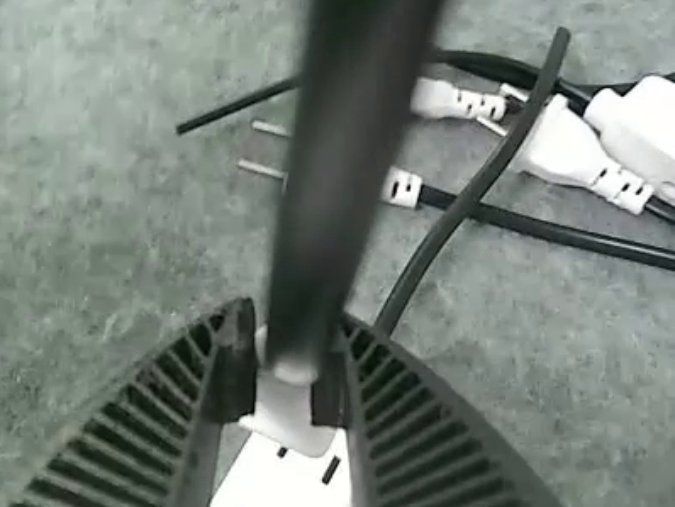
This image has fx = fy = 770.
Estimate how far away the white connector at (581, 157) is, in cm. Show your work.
Actual size ~ 3.5 cm
Opposite edges: (533, 129), (648, 198)
Size in the image = sqrt((648 - 533)**2 + (198 - 129)**2) = 134 px
Distance = focal length * actual size / size in the image = 770 * 3.5 / 134 = 20.1 cm
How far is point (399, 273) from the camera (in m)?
0.21
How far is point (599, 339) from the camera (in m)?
0.21
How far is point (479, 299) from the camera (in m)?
0.21
